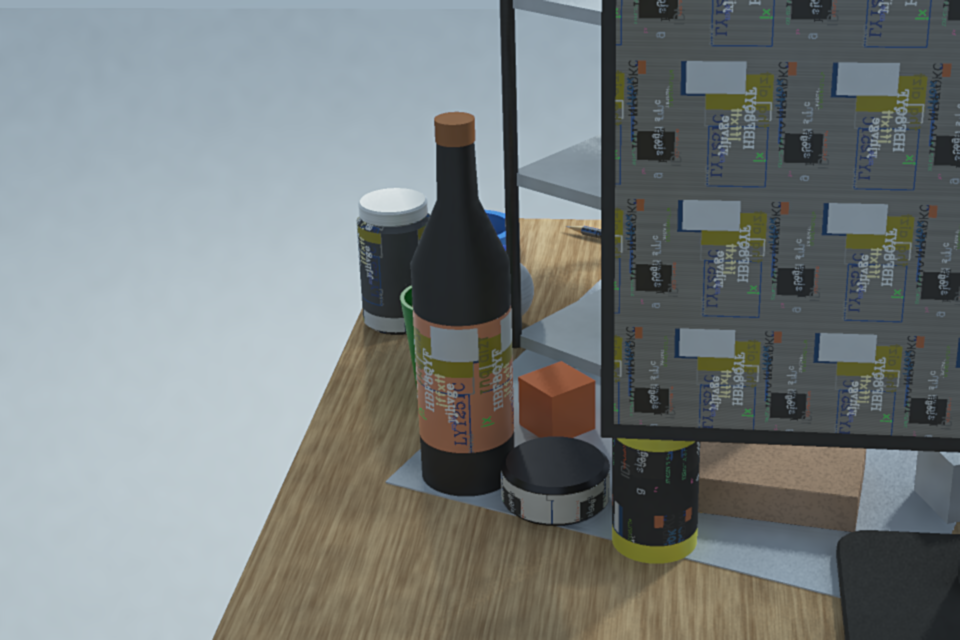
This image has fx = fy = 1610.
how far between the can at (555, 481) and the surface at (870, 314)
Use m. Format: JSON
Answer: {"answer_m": 0.30}
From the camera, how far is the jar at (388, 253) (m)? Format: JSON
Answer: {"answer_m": 1.50}
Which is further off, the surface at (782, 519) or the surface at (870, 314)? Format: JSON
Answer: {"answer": "surface at (782, 519)"}
